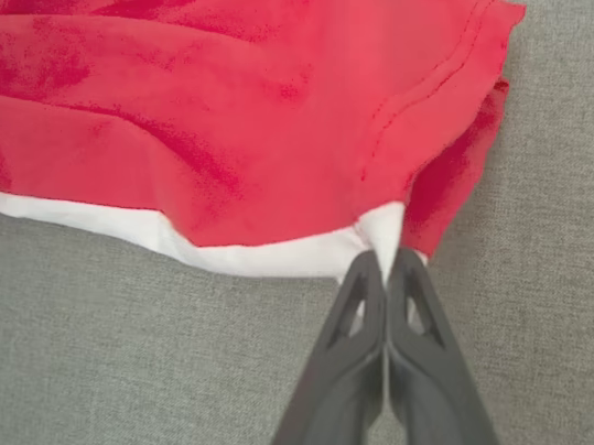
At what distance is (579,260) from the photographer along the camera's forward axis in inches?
7.09

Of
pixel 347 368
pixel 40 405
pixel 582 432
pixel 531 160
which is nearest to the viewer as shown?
pixel 347 368

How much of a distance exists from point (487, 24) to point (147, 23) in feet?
0.494

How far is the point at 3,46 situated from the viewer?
0.273 m

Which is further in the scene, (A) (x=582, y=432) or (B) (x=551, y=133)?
(B) (x=551, y=133)

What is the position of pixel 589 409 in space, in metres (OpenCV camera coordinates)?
(0.098, 0.064, 0.166)

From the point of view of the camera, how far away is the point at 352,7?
22.4 centimetres

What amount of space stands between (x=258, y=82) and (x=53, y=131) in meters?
0.089

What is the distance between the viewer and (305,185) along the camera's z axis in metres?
0.206

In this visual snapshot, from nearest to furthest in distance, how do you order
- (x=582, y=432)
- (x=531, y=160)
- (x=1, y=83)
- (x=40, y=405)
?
1. (x=582, y=432)
2. (x=531, y=160)
3. (x=40, y=405)
4. (x=1, y=83)

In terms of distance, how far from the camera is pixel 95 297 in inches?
9.77

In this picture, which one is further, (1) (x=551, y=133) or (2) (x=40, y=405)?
(2) (x=40, y=405)

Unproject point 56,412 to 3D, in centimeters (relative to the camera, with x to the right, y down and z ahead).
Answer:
(-9.8, 7.9, 24.1)

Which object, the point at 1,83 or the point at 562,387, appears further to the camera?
the point at 1,83

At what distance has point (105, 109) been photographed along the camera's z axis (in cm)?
25.8

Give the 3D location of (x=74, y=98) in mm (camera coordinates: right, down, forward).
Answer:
(-97, -55, 265)

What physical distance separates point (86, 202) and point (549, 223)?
18.9cm

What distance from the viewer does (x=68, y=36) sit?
27.0 cm

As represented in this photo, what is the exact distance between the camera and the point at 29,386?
0.819 feet

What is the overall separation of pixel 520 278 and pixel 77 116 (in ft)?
0.638

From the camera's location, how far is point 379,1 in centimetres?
22.0

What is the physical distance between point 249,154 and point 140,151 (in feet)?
0.146
